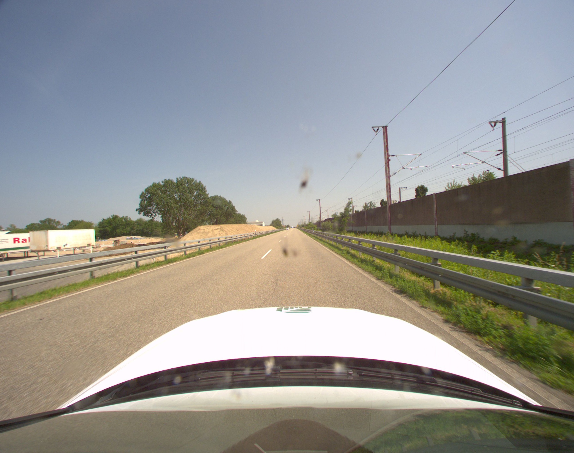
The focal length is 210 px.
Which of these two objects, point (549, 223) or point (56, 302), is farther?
point (549, 223)

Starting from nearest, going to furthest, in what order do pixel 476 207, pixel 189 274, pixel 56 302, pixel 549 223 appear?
1. pixel 56 302
2. pixel 189 274
3. pixel 549 223
4. pixel 476 207

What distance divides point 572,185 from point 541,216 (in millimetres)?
1462

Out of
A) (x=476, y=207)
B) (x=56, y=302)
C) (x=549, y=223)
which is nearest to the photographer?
(x=56, y=302)

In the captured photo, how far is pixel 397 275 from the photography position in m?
5.97

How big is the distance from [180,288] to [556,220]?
530 inches

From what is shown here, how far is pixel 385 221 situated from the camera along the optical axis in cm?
2374

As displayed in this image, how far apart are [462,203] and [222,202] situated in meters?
56.3

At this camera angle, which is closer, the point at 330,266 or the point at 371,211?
the point at 330,266

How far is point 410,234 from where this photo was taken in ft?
59.2

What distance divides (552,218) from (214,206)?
195ft

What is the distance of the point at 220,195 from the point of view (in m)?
61.9

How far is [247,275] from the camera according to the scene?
6.78m

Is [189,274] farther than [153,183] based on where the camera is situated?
No

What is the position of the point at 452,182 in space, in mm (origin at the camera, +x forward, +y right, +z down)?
(54844, 41134, -10730)

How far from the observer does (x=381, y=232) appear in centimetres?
2460

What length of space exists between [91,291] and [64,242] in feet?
131

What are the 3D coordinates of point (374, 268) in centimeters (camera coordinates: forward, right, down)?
(719, 280, 143)

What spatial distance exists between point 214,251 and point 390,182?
18696 millimetres

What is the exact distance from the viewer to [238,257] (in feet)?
37.0

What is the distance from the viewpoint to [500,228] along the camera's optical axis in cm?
1049

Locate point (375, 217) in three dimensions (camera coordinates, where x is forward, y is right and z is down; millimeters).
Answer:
(26939, 10533, -919)

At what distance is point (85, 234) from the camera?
3614 centimetres
